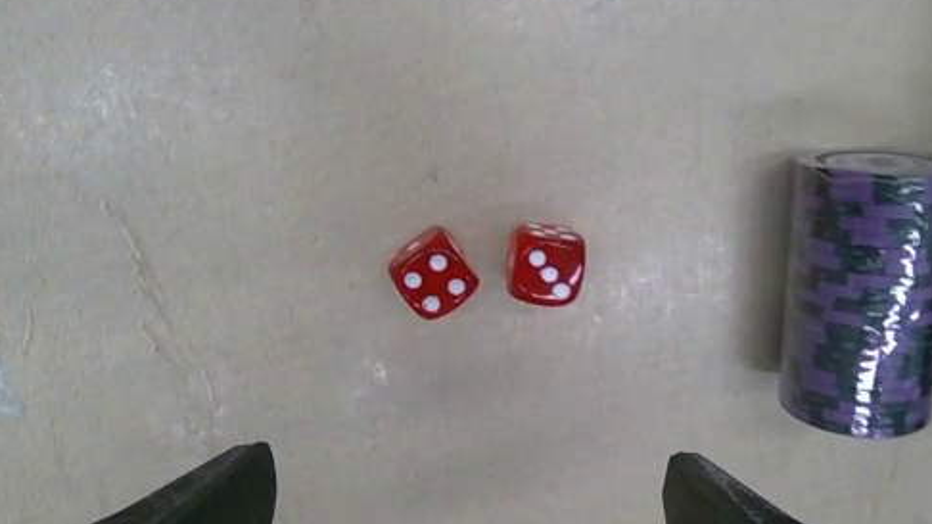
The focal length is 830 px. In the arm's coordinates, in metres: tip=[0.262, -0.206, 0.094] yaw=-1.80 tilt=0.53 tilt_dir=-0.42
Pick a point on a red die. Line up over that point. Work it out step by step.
Red die: at (434, 275)
Going straight down, the gripper lands at: (446, 323)
Error right in the picture ~ -0.004 m
Error up in the picture ~ 0.019 m
Picture right, in the arm's axes = (cos(yaw), sin(yaw)) = (cos(-1.80), sin(-1.80)) = (-0.227, -0.974)
Picture up, in the arm's axes = (-sin(yaw), cos(yaw)) = (0.974, -0.227)
Move = error right * picture right + error up * picture up = -0.004 * (-0.227, -0.974) + 0.019 * (0.974, -0.227) = (0.019, 0.000) m
New position = tip + move = (0.262, -0.206) + (0.019, 0.000) = (0.281, -0.206) m
Distance to move = sqrt(0.019**2 + 0.000**2) = 0.019 m
Lined up already (within 0.02 m)? 0.019 < 0.02, so yes
